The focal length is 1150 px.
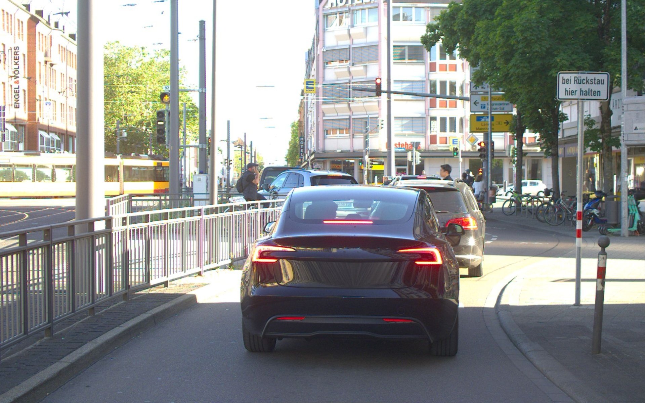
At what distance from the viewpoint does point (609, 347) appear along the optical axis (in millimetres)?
9529

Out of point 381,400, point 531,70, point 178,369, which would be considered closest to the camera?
point 381,400

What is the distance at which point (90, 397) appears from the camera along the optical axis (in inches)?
312

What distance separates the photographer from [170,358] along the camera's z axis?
9651mm

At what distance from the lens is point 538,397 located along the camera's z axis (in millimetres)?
8067

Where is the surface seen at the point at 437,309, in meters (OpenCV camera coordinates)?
(0.92, 0.87, 8.98)

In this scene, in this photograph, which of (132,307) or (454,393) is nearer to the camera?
(454,393)

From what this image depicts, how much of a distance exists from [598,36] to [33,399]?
3112 centimetres

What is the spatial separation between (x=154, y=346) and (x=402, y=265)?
2.58 metres

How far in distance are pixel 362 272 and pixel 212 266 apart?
22.3ft

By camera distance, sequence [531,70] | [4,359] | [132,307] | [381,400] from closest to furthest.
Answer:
[381,400], [4,359], [132,307], [531,70]

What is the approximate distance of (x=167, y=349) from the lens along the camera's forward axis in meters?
10.2

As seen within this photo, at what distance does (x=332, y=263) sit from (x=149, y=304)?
13.3 feet

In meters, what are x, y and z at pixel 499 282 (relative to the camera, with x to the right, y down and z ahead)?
(2.55, 1.21, 16.45)

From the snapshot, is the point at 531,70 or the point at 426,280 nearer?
the point at 426,280

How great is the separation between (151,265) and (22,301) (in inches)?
171

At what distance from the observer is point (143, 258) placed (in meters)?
13.0

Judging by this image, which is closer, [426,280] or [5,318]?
[5,318]

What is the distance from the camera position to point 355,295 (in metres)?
9.01

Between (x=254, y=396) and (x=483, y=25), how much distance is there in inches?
1363

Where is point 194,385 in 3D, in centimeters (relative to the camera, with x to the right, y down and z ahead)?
(-94, 139, 856)

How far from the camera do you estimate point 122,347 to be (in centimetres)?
991

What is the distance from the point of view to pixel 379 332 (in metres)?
8.97
